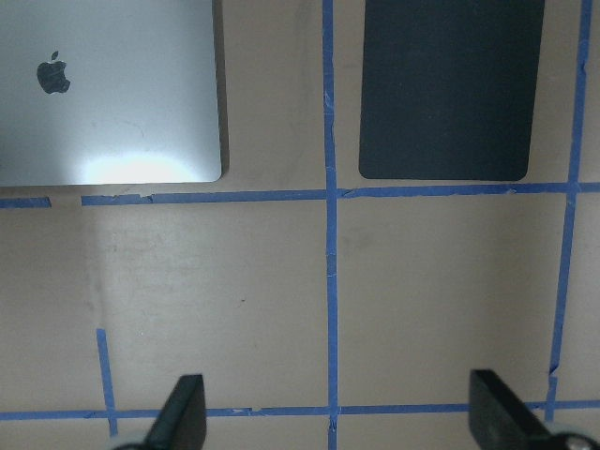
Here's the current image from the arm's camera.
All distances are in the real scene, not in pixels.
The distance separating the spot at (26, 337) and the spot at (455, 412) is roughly 475 millimeters.
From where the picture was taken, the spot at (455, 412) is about 483 millimeters away.
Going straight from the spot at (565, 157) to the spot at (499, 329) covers 187 millimeters.
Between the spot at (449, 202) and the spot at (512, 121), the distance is 96 millimeters.
